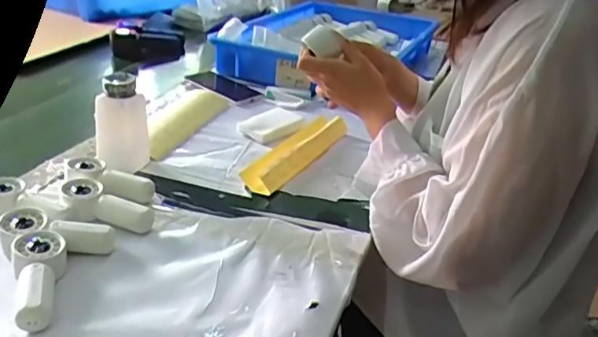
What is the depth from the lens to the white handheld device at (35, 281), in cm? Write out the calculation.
Edge pixels: (36, 230), (42, 330)
Real span across the line of sight ≈ 9.2 cm
Span in the image = √((42 - 36)² + (330 - 230)²) = 100 px
Focal length ≈ 550 px
Distance = focal length · real span / span in the image = 550 · 9.2 / 100 = 50.6 cm
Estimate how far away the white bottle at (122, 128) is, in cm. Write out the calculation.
Edge pixels: (118, 71), (126, 172)
Real span across the line of sight ≈ 12.9 cm
Span in the image = √((126 - 118)² + (172 - 71)²) = 101 px
Distance = focal length · real span / span in the image = 550 · 12.9 / 101 = 70.2 cm
